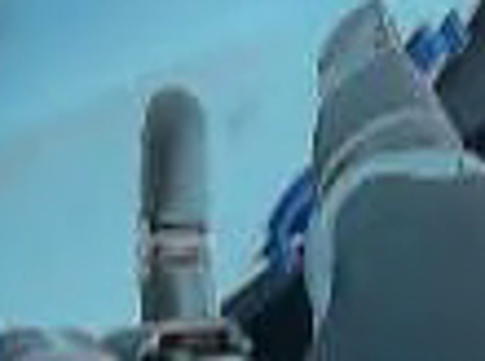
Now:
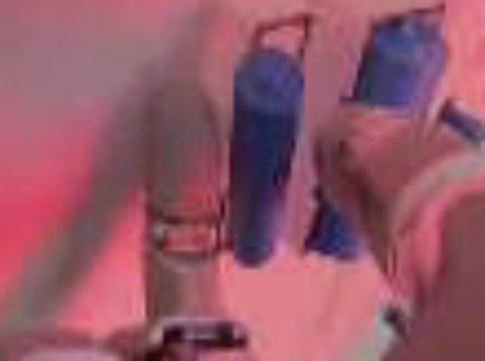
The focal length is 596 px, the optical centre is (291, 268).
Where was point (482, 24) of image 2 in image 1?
out of view
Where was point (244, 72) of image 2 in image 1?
out of view
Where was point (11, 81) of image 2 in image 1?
out of view
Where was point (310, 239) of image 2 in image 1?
out of view
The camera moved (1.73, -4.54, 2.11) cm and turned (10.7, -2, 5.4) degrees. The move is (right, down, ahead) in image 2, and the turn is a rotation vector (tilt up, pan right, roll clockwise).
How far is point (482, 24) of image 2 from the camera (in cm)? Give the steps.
Same point in image 1: out of view, so can't triangulate
Depth by eye ≈ 24.6 cm
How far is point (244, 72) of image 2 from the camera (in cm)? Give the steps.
Same point in image 1: out of view, so can't triangulate
Depth by eye ≈ 12.0 cm
